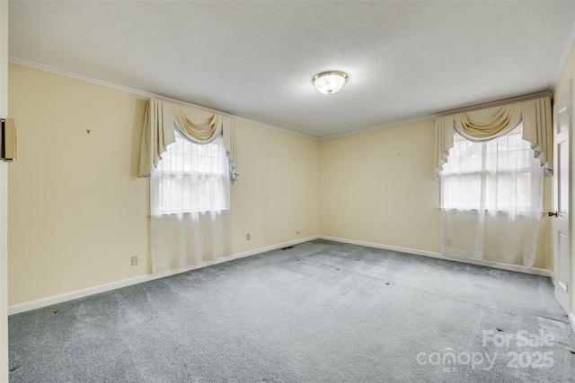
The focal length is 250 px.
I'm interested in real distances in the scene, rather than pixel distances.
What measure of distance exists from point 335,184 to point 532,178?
10.5 ft

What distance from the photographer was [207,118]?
3.84 m

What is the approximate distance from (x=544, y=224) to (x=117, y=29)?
5309mm

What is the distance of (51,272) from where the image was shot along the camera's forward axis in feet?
8.57

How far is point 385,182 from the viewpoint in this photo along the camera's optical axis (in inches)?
192

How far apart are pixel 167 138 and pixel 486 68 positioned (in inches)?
150

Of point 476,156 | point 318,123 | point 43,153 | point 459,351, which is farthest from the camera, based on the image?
point 318,123

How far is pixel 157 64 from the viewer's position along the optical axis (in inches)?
101

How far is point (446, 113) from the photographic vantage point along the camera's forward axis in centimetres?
409

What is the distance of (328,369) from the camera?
1.65 metres

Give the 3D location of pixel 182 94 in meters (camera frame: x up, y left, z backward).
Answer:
(1.30, 1.40, -3.36)

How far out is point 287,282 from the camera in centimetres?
317

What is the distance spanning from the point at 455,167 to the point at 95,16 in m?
4.76

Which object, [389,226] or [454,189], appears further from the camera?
[389,226]

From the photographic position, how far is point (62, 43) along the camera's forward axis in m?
2.20

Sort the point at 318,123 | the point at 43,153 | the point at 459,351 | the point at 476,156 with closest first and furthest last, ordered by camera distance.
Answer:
the point at 459,351 → the point at 43,153 → the point at 476,156 → the point at 318,123

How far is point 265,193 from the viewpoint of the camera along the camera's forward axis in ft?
15.9

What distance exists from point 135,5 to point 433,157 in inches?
174

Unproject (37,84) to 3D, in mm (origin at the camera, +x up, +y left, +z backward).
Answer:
(1093, 2557, -2561)

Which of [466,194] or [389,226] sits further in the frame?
[389,226]

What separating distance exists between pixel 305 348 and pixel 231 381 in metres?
0.58

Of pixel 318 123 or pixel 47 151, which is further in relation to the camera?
pixel 318 123

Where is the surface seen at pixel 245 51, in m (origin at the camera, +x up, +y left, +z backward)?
(1.31, 0.39, -2.34)
